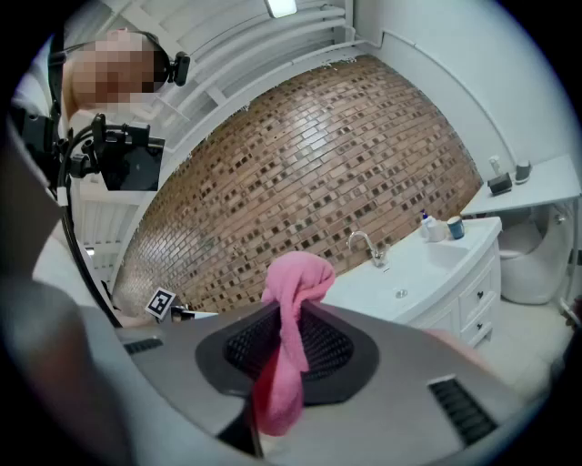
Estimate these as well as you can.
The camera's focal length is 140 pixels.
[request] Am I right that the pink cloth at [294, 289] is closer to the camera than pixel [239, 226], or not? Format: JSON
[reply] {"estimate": true}
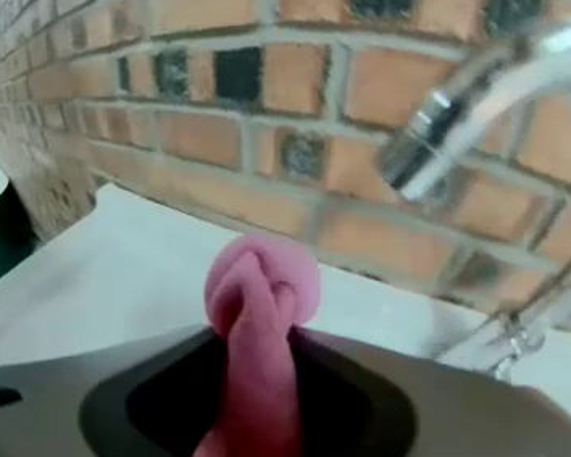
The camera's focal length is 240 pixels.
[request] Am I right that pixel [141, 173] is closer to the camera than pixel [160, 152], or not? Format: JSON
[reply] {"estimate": false}
